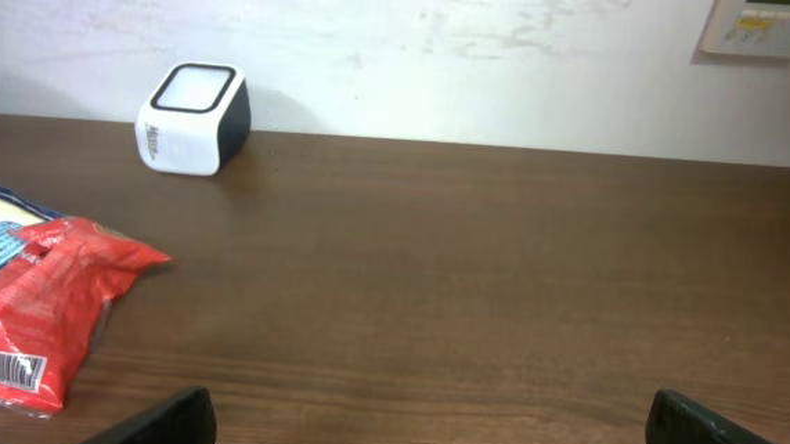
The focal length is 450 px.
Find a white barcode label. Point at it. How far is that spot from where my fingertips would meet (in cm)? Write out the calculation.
Where the fingertips would meet: at (428, 412), depth: about 9.5 cm
White barcode label: at (15, 368), depth: about 25.1 cm
Ahead = object depth - fingertip depth = 25.1 - 9.5 = 15.6 cm
Right of the fingertips: about -23.2 cm
Down from the fingertips: about 3.3 cm
Straight-line distance = sqrt(ahead^2 + right^2 + down^2) = sqrt(15.6^2 + (-23.2)^2 + 3.3^2) = 28.2 cm
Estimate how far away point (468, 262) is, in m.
0.402
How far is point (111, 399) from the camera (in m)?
0.268
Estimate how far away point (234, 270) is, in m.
0.371
